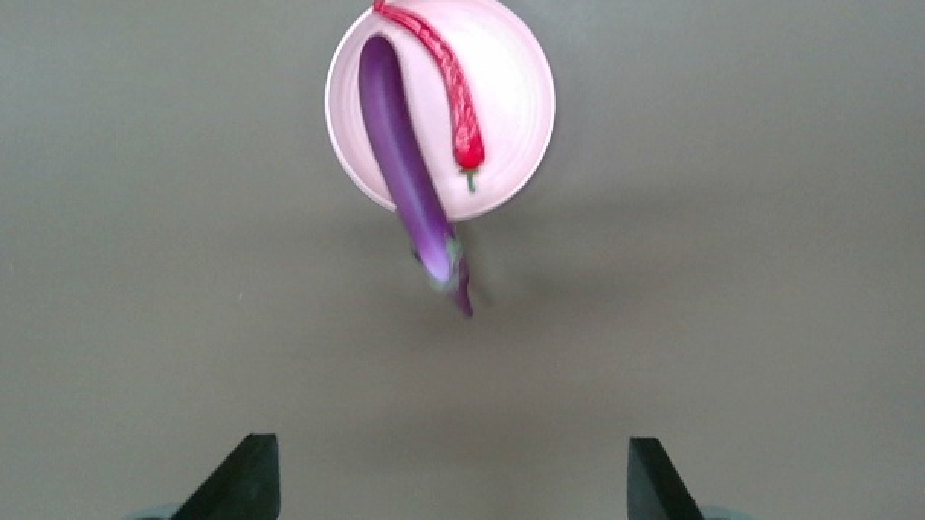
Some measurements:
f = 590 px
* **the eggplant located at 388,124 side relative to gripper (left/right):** left
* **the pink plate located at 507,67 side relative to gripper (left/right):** right
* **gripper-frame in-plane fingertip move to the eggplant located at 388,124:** 75 mm to the left, then 117 mm up
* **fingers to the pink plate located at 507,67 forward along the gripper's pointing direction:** 372 mm
